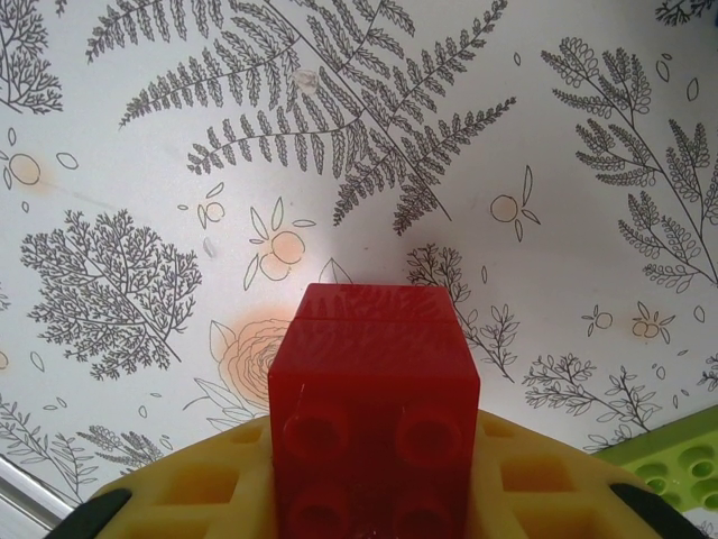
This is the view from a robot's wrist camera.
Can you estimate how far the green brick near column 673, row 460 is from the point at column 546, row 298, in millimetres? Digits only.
76
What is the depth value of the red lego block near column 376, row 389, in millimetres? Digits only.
74
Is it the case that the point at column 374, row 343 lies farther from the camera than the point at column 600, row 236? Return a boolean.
false
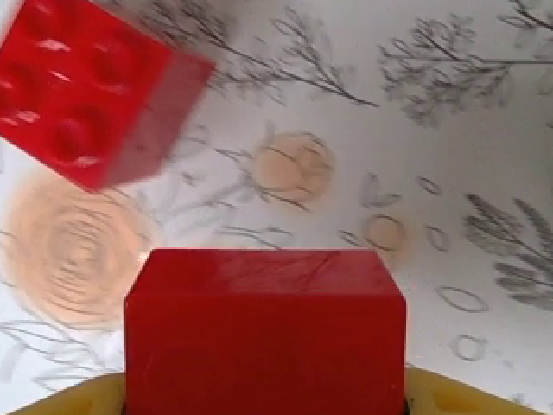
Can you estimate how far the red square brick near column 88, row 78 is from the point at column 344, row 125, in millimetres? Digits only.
61
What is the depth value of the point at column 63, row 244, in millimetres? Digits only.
170
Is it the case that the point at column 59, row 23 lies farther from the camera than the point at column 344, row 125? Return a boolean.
false
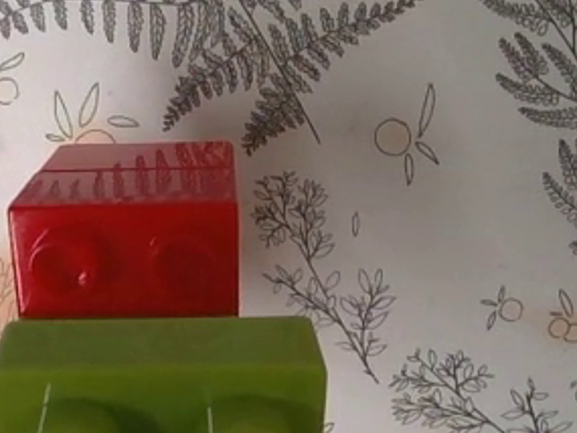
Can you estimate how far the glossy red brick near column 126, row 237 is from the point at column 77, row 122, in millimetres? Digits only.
83
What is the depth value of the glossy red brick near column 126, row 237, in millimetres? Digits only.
101
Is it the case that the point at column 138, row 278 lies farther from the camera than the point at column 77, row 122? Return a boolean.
false
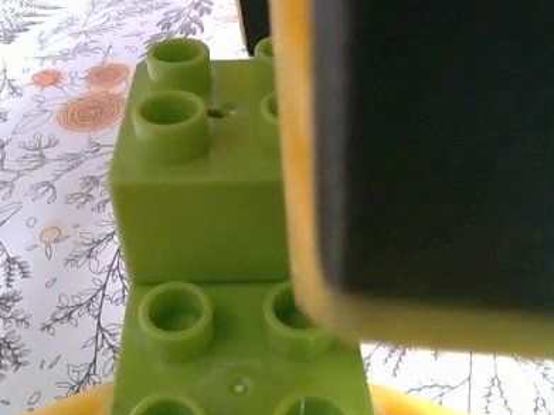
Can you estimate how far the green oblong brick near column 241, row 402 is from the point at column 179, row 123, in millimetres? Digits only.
34
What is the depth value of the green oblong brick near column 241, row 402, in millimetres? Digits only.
64
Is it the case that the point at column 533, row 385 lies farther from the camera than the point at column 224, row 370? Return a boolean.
true
